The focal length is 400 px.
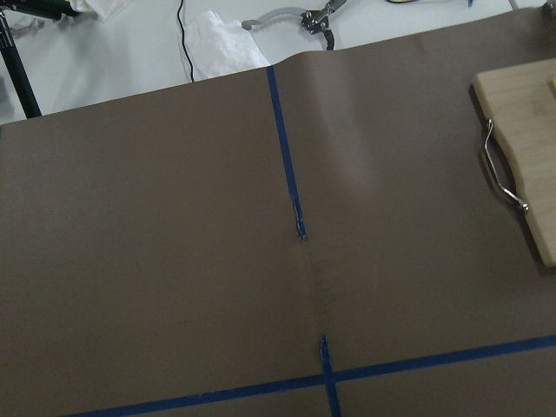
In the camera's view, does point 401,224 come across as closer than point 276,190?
Yes

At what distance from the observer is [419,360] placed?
0.399 metres

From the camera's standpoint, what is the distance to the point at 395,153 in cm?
47.9

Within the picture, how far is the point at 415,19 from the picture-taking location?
67.8 cm

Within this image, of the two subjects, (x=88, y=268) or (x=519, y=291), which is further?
(x=88, y=268)

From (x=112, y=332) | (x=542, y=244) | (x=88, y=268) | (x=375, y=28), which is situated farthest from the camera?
(x=375, y=28)

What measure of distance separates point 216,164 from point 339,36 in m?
0.348

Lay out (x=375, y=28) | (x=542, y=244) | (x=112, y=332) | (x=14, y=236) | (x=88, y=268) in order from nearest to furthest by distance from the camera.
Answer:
1. (x=542, y=244)
2. (x=112, y=332)
3. (x=88, y=268)
4. (x=14, y=236)
5. (x=375, y=28)

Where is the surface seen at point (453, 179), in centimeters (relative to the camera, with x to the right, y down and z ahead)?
(19.7, -3.6, 45.7)

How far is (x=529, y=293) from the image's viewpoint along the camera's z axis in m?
0.405

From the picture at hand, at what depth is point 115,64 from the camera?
2.384ft

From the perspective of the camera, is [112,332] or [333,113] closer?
[112,332]

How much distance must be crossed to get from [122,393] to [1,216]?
0.956 ft

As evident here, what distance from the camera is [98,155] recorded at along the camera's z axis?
0.542 m

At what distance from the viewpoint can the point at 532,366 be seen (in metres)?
0.383

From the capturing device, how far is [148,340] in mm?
447

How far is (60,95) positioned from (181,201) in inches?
15.59

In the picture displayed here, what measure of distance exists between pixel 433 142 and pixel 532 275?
6.98 inches

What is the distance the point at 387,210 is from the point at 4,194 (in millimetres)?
501

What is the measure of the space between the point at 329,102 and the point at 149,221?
0.270 metres

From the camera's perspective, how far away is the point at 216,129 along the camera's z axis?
20.80 inches

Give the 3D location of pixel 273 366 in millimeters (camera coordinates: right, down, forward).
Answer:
(-5, 161, 418)

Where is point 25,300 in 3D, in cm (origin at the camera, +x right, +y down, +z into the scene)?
(-30.4, 10.8, 48.5)
